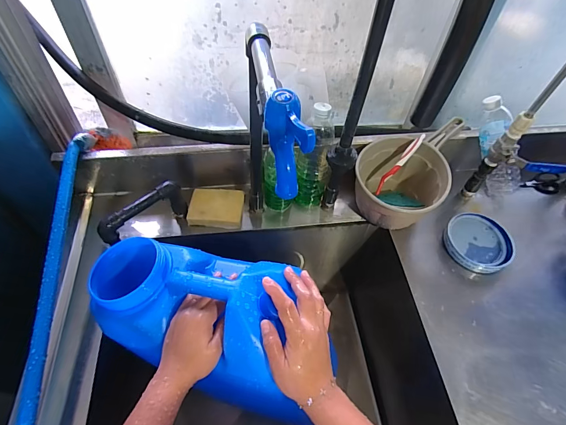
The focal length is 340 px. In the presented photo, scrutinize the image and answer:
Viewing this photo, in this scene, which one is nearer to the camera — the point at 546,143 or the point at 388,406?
the point at 546,143

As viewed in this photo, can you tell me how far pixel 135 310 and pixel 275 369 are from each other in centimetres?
22.8

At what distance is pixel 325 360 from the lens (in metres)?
0.412

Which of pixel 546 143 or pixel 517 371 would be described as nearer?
pixel 517 371

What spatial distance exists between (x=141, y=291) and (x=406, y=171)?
56.1 cm

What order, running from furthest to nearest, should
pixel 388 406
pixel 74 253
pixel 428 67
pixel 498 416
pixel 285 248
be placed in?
pixel 285 248, pixel 388 406, pixel 428 67, pixel 74 253, pixel 498 416

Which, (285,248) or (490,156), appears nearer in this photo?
(490,156)

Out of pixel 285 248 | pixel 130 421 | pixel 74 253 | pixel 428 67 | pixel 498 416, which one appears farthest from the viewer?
pixel 285 248

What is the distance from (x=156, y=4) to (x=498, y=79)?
2.248 ft

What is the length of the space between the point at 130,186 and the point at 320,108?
1.649 ft

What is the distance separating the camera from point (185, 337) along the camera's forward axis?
0.428 m

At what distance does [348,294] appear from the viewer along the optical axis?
3.146ft

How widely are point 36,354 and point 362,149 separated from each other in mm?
616

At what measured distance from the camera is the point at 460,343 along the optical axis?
0.557m

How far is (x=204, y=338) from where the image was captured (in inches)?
16.87

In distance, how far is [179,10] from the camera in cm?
58.3

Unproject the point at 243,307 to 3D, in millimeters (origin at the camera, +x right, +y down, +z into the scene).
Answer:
(-48, 117, 415)

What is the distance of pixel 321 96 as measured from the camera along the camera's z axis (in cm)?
60.0

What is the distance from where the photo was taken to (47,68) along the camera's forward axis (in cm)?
63.3

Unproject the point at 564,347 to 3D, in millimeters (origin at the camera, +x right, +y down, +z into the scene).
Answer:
(472, 226, 568)

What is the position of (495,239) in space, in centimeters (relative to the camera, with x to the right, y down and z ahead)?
(41.8, 5.2, 67.0)

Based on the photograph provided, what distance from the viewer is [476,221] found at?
2.220 feet

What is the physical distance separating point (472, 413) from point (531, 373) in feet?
0.431
